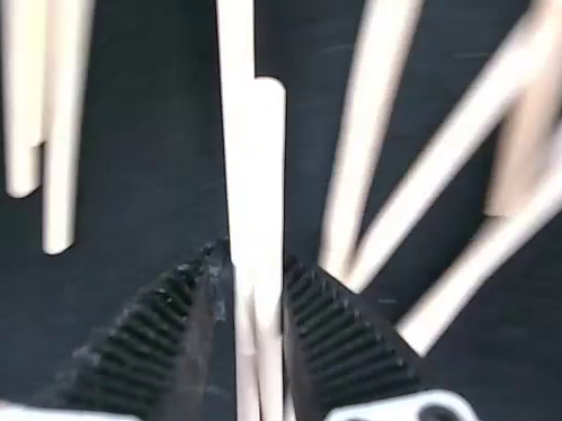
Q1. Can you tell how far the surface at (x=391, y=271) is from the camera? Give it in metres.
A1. 0.146 metres

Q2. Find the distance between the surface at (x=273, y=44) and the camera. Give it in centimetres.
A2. 11.7 centimetres

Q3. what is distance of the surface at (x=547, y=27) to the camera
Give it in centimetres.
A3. 11.6 centimetres

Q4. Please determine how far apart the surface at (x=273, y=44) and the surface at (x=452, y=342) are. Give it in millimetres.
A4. 104 millimetres

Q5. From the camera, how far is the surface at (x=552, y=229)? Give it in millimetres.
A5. 141 millimetres

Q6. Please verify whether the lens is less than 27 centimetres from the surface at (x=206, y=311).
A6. yes

